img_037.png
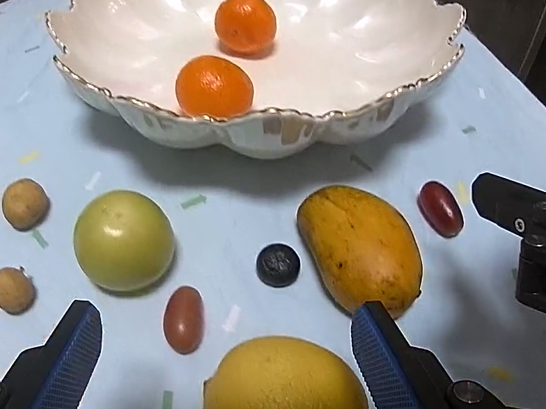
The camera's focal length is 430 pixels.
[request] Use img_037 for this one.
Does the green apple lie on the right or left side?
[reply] left
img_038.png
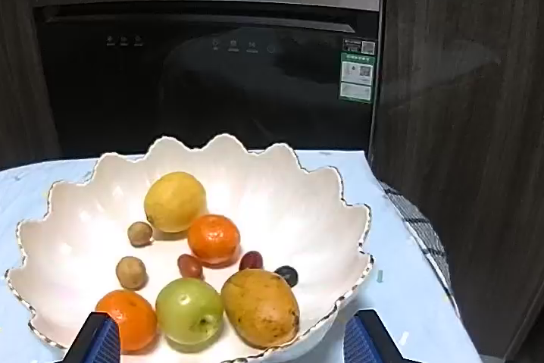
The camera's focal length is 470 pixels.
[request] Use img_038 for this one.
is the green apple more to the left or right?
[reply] left
